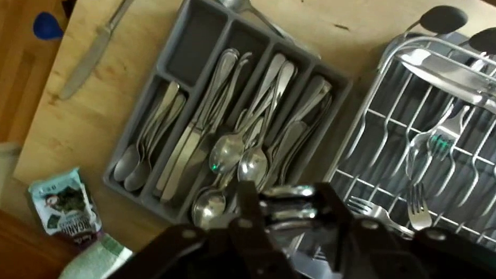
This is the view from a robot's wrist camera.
[INFO] the snack packet span across: 0.09 m
[INFO] the loose knife depth from viewpoint: 0.60 m
[INFO] the snack packet z distance from camera: 0.61 m
